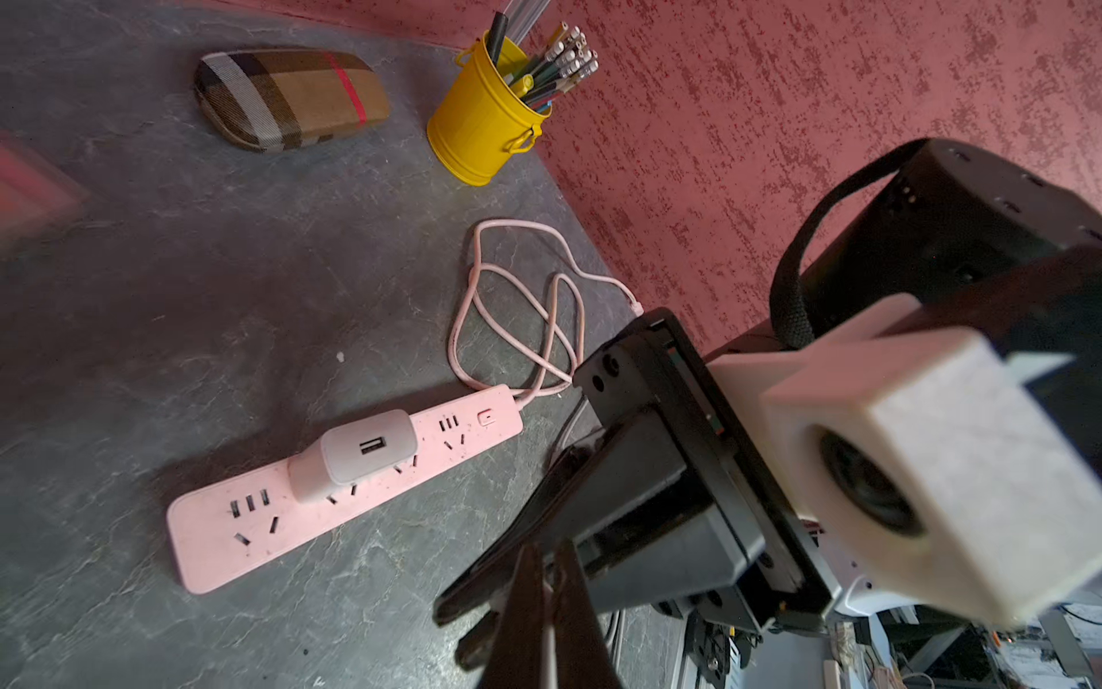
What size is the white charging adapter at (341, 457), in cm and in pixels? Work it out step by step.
True size ≈ 7.0 cm
Opposite edges: (289, 482), (412, 424)
Size in the image = √((412 - 289)² + (482 - 424)²) = 136 px
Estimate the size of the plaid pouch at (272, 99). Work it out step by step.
True size ≈ 14.9 cm
Opposite edges: (200, 105), (384, 92)
Size in the image = √((384 - 200)² + (105 - 92)²) = 184 px
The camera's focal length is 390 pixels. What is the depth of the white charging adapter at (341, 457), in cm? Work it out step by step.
Depth = focal length × true size / size in the image = 390 × 7.0 / 136 = 20.1 cm
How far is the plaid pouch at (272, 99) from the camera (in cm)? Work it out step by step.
Depth = focal length × true size / size in the image = 390 × 14.9 / 184 = 31.6 cm
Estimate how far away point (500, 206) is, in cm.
50.0
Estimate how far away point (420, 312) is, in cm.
35.1
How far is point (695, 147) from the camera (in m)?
0.59
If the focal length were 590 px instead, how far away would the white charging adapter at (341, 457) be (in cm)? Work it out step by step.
Depth = focal length × true size / size in the image = 590 × 7.0 / 136 = 30.4 cm
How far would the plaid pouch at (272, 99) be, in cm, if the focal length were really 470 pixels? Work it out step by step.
Depth = focal length × true size / size in the image = 470 × 14.9 / 184 = 38.1 cm
